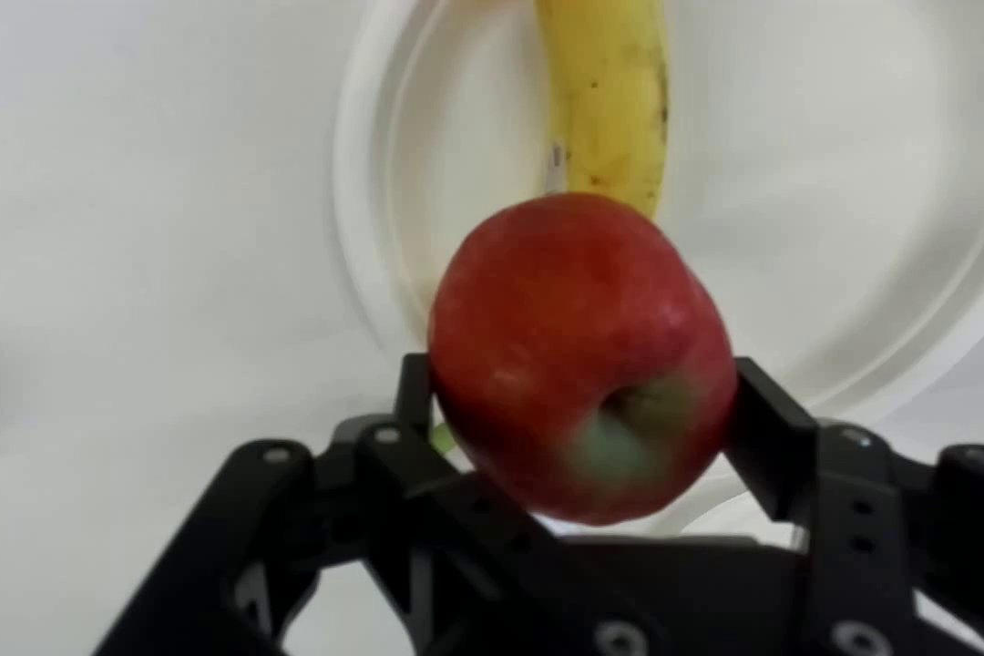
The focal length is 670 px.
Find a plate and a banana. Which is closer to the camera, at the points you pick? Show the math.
Plate: at (828, 183), depth ≈ 21.7 cm
Banana: at (609, 101), depth ≈ 18.3 cm
Comparison: 18.3 < 21.7
Closer: banana
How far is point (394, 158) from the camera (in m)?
0.211
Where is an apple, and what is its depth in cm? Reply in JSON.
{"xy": [568, 320], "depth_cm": 12.1}
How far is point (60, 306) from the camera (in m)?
0.254
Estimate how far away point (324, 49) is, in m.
0.208
